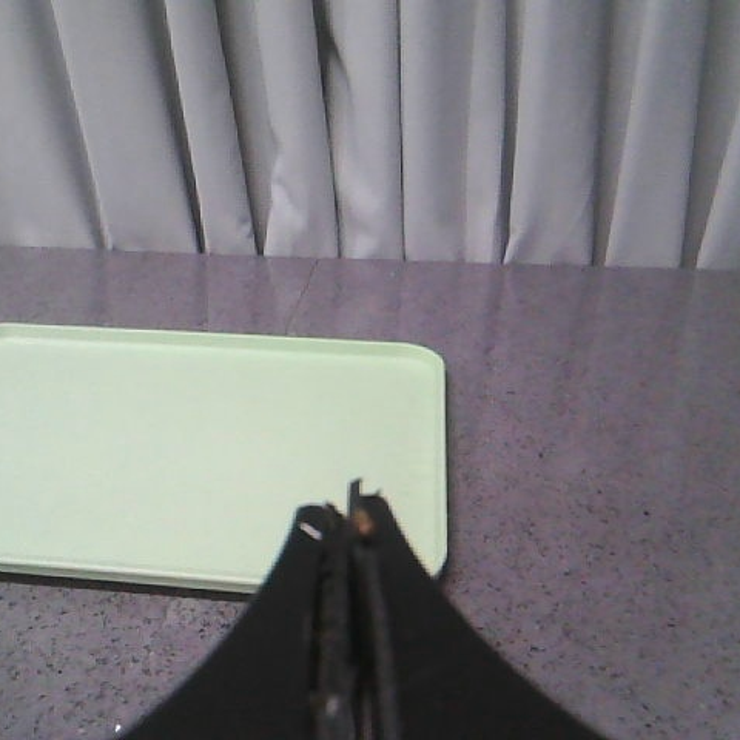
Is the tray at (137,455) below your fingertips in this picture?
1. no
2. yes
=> 1
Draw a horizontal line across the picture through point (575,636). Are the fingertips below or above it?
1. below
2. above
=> 2
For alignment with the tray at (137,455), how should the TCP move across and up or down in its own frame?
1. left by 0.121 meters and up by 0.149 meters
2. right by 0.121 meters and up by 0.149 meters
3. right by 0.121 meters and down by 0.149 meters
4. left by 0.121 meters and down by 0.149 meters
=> 4
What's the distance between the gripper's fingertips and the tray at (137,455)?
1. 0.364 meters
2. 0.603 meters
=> 1
